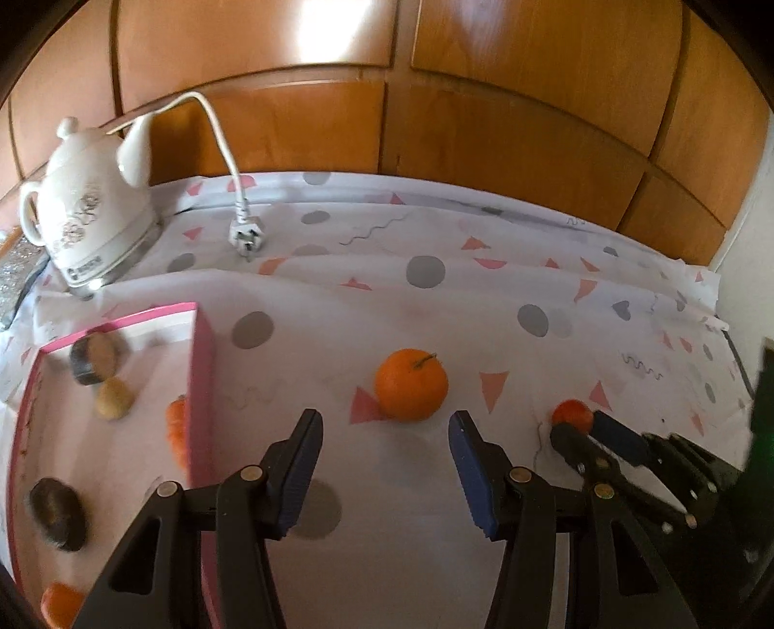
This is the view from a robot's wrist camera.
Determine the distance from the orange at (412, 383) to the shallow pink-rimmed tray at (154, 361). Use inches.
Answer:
6.6 in
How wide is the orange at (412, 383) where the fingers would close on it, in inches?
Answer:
1.5 in
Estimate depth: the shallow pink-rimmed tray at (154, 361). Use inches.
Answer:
6.1 in
